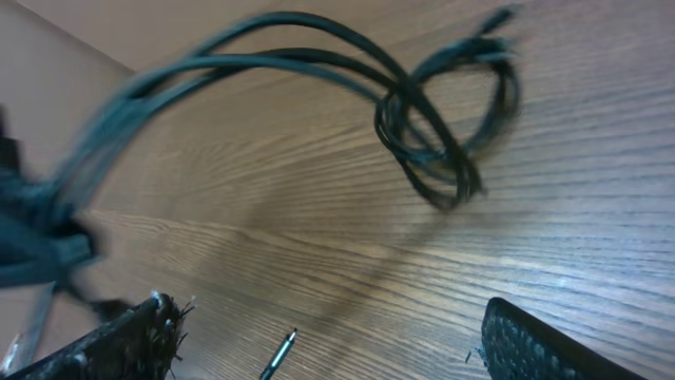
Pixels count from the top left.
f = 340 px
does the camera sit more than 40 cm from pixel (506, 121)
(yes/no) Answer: No
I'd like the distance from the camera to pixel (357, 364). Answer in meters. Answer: 0.272 m
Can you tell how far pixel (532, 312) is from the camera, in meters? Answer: 0.215 m
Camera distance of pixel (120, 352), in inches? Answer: 2.7 in
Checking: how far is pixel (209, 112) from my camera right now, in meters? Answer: 0.571 m
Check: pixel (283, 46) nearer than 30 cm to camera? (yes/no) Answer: No
